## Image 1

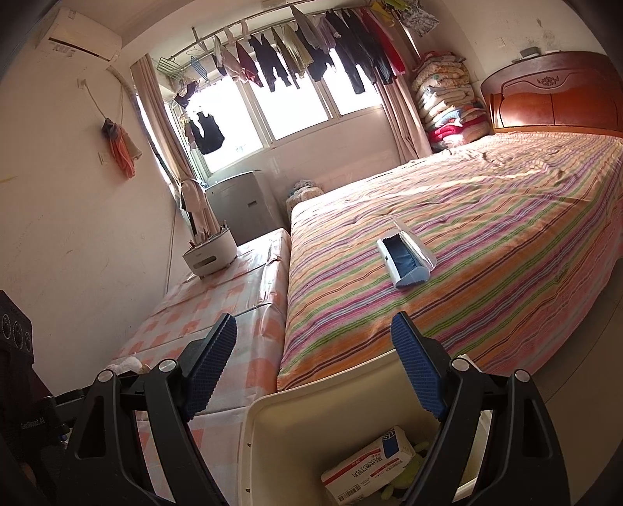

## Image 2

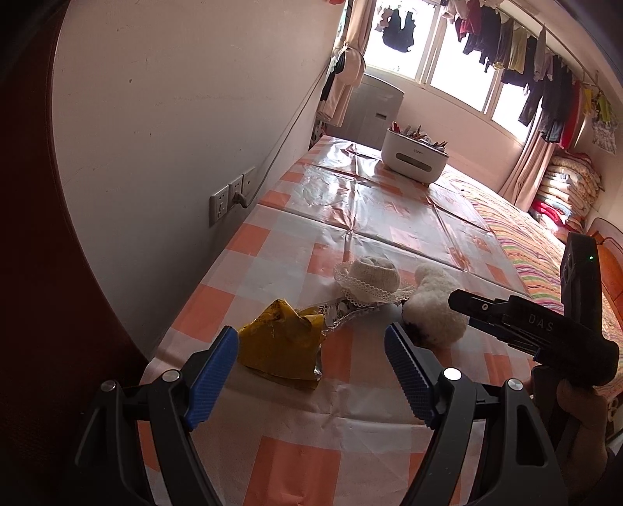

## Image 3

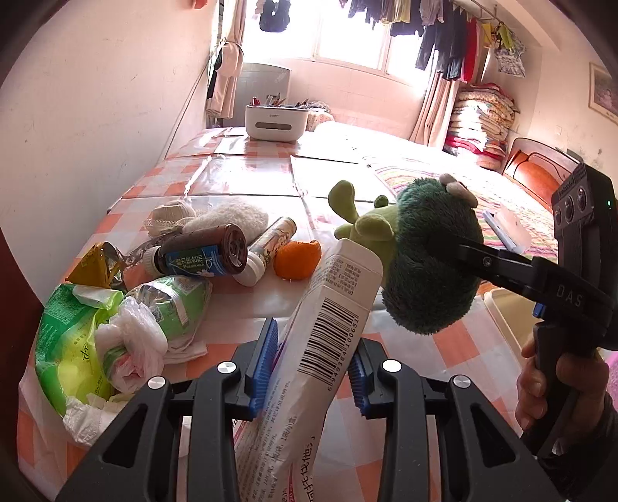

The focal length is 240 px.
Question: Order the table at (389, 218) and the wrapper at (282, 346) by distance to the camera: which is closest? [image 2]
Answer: wrapper

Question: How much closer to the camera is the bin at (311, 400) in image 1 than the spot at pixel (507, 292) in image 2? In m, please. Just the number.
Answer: 0.105

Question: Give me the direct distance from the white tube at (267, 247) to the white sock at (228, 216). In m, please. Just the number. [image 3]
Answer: 0.053

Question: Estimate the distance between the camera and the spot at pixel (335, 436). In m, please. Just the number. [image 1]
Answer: 0.228

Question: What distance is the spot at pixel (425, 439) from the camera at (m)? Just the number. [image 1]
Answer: 0.218

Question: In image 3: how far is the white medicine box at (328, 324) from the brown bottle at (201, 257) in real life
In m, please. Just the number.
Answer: 0.131

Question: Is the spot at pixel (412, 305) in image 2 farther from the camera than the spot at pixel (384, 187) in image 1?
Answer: no

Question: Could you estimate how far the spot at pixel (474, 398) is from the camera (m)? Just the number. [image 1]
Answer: 0.051

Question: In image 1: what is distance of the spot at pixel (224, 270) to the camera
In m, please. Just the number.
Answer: 0.829

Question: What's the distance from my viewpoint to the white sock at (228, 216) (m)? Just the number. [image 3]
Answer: 0.235

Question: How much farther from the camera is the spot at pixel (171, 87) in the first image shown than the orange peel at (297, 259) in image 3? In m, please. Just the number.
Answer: 1.600

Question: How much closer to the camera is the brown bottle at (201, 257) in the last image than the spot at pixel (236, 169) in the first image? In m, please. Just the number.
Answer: 2.376

